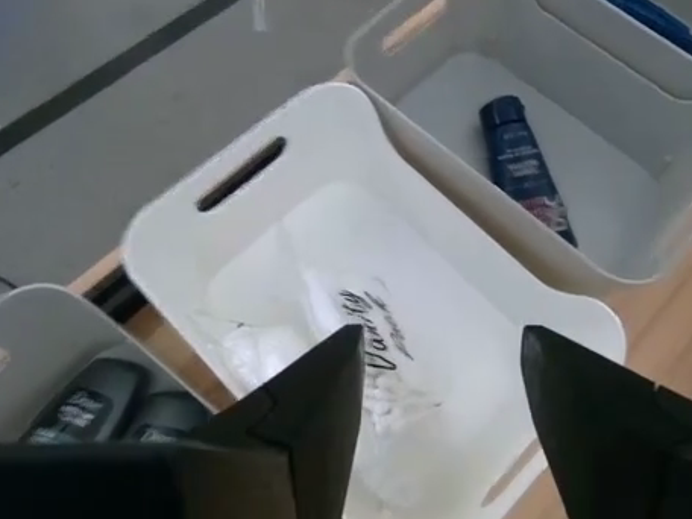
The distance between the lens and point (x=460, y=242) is 0.261 m.
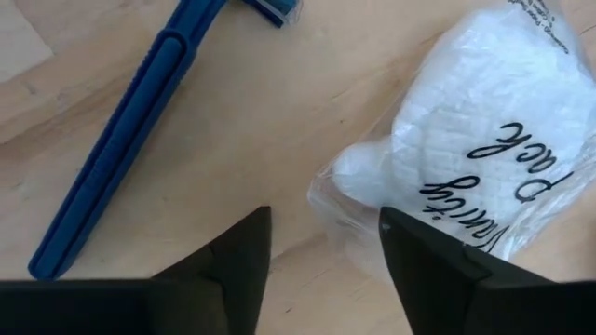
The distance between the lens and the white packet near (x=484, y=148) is 0.091 m.
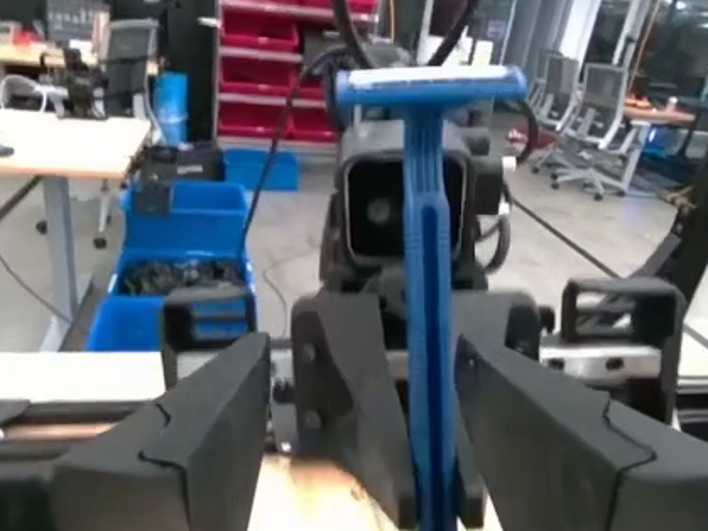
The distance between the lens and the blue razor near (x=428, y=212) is 0.119 m.
